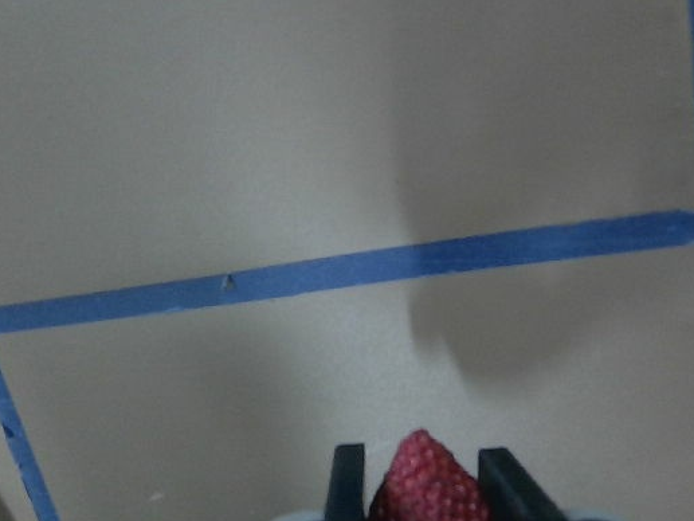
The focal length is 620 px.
Out of point <85, 473> and point <399, 6>, closest to the camera is point <399, 6>.
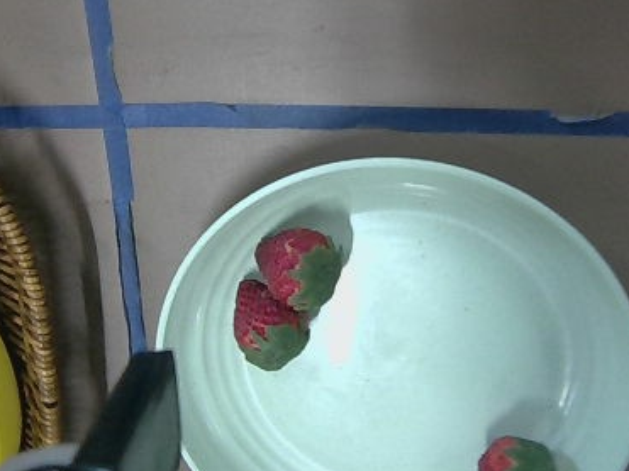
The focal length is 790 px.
Out of point <19, 85> and point <612, 29>, closest to the camera is point <612, 29>.
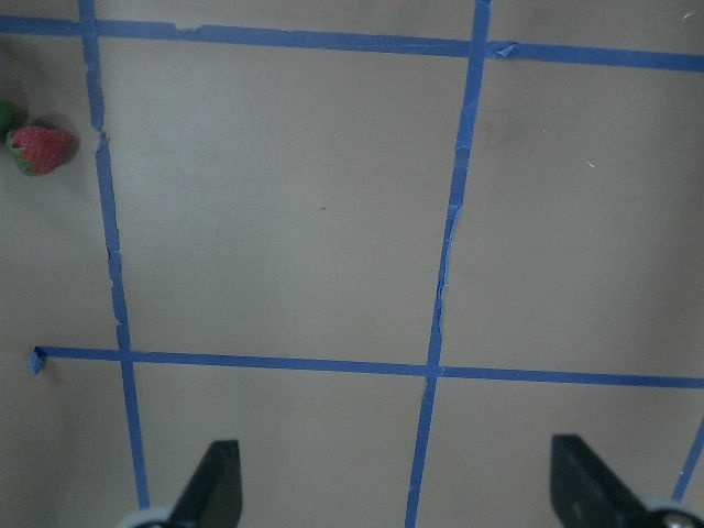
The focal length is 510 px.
Out of point <183, 499> and point <107, 88>, closest to the camera is point <183, 499>.
